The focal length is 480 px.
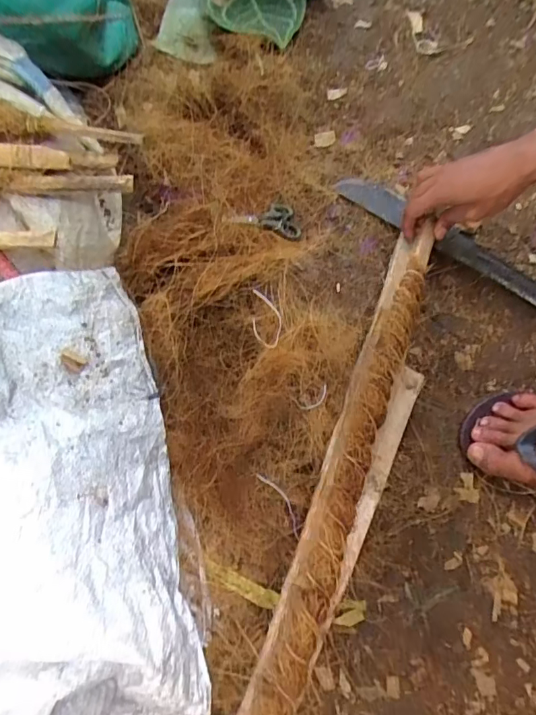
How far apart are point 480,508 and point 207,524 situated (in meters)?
0.319

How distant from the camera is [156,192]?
0.603 m

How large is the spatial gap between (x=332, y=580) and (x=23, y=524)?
269mm

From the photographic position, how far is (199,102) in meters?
0.683

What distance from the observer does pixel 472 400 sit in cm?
60.7

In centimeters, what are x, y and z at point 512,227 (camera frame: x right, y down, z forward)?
(34.3, -18.2, 67.4)

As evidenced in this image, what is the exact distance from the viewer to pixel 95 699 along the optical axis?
40.7 cm

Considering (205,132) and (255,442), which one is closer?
(255,442)

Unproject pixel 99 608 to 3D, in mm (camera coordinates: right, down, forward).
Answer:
(-128, 192, 365)

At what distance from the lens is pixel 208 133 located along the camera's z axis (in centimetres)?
66.1

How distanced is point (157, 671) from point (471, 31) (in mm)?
1015

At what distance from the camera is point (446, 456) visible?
1.913 feet

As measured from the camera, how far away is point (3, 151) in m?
0.490

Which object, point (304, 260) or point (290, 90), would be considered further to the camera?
point (290, 90)

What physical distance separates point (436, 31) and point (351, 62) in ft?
0.595

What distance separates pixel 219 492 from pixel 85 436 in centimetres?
17.8

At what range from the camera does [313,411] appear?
56.0cm

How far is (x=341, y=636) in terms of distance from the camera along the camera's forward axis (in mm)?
531

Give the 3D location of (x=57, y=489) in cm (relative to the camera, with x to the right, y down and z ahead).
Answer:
(-17.4, 10.9, 39.6)

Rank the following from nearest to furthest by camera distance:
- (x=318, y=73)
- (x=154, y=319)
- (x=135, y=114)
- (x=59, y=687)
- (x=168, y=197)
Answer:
(x=59, y=687), (x=154, y=319), (x=168, y=197), (x=135, y=114), (x=318, y=73)

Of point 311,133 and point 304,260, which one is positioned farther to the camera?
point 311,133

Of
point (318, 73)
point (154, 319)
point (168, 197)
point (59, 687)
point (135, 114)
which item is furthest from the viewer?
point (318, 73)

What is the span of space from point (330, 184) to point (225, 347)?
0.310 meters
